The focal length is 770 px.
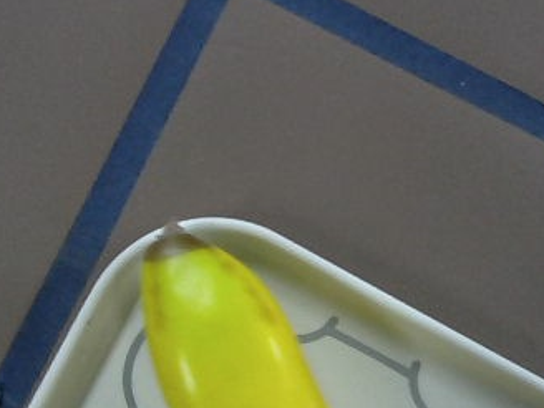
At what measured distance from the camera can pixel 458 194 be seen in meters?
0.215

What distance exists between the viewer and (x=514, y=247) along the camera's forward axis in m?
0.215

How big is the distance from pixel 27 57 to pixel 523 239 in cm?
14.5

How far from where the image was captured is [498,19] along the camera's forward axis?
0.219 m

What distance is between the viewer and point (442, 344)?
0.679ft

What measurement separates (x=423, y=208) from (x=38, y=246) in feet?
0.344

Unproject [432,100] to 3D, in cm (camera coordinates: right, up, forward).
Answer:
(4.5, 2.9, 21.6)

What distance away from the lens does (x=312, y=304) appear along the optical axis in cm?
20.7

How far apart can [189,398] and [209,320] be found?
0.018 m

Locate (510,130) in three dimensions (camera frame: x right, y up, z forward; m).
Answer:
(0.067, 0.021, 0.217)

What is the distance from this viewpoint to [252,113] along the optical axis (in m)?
0.211

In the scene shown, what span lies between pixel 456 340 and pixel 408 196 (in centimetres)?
4.1

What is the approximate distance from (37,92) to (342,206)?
8.8 centimetres

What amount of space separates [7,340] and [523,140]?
15.1cm

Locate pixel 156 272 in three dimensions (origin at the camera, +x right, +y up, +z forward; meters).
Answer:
(-0.028, -0.017, 0.186)

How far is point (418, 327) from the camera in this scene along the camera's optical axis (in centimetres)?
20.6

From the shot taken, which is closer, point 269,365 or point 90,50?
point 269,365

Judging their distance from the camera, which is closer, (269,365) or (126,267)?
(269,365)

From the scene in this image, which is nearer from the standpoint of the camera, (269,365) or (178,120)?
(269,365)

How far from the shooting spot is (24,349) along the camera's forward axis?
203mm

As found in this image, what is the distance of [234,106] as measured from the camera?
0.211 meters
